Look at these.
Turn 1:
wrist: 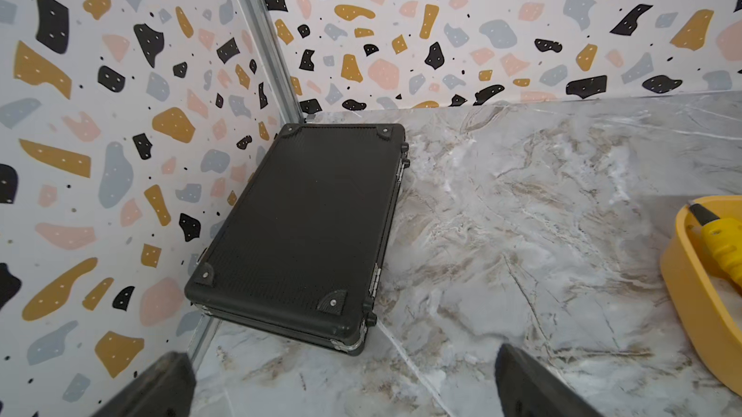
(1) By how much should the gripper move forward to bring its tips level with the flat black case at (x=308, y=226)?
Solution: 25.3 cm
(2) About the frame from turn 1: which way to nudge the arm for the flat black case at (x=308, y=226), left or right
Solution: Left
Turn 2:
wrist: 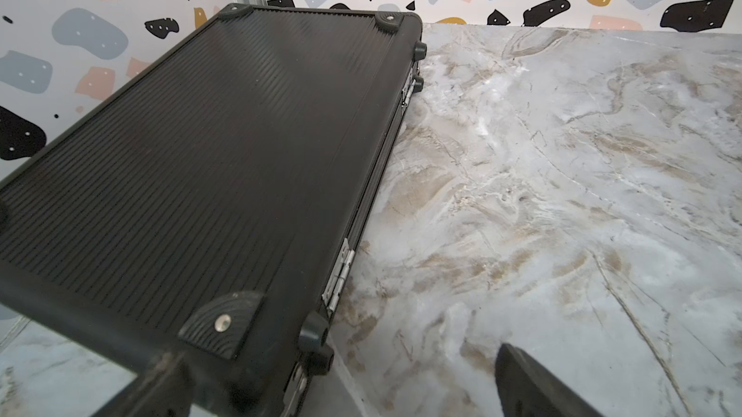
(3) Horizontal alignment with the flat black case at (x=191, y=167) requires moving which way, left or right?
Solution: Left
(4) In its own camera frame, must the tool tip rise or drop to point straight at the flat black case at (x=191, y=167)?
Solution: Up
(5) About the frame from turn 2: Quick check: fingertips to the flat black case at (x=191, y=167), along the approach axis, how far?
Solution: 10.3 cm
